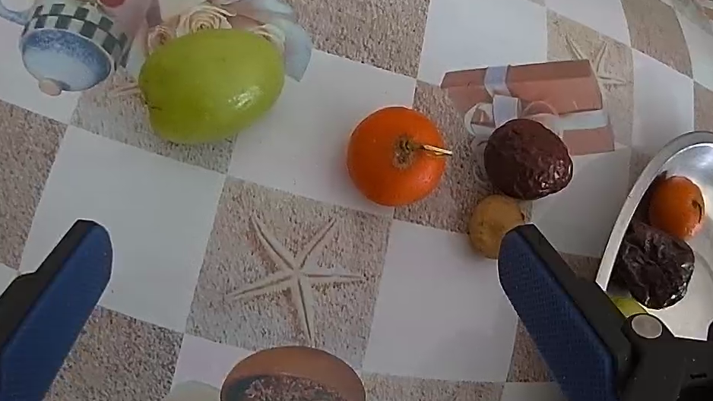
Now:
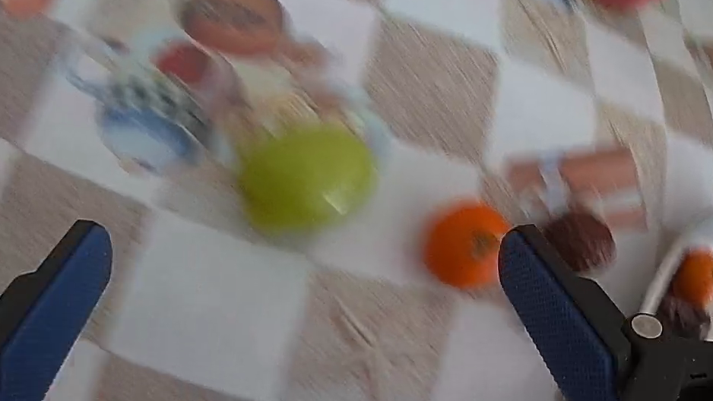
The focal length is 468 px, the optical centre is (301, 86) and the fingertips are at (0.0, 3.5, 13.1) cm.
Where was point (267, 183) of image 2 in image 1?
[164, 84]
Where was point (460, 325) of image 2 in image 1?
[395, 249]
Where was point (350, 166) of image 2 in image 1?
[252, 65]
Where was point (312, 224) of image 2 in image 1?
[222, 134]
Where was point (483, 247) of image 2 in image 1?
[407, 156]
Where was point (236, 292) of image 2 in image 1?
[147, 209]
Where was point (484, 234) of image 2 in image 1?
[410, 141]
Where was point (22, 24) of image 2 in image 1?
out of view
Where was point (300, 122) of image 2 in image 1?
[210, 32]
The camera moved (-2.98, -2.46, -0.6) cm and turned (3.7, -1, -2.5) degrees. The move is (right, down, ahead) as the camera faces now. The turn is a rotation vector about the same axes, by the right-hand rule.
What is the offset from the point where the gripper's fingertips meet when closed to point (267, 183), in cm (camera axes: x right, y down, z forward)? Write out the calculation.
In image 1: (164, 84)
Lens distortion: small
With the camera's turn undone = (164, 84) rotated by (-3.7, 1, 2.5) degrees = (172, 108)
Disparity in x = 172 - 267 = -95 px
Pixels from centre = 172 - 301 = -129 px
Depth = (focal length * move right - pixels from centre * move ahead) / disparity = (468 * (-2.98) - (-129) * (-0.6)) / (-95) = (-1394.64 - 77.4) / (-95) = -1472.04 / (-95) = 15.5 cm
Right of the camera = (x - centre x) * depth / focal length = (267 - 301) * 15.5 / 468 = -1.1 cm
Down from the camera = (y - centre y) * depth / focal length = (183 - 86) * 15.5 / 468 = 3.2 cm
Offset = (right, down, depth) - fingertips = (-1.1, 3.2, 15.5) - (0.0, 3.5, 13.1) = (-1.1, -0.3, 2.4) cm
Between the fingers? no
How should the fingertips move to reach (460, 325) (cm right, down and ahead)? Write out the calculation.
In image 1: (395, 249)
Lens distortion: too large to triangulate
Estimated depth ≈ 16.7 cm
Right of the camera ≈ 6.6 cm
Down from the camera ≈ 9.8 cm
Offset = (right, down, depth) - fingertips = (6.6, 9.8, 16.7) - (0.0, 3.5, 13.1) = (6.6, 6.3, 3.6) cm
Between the fingers? no
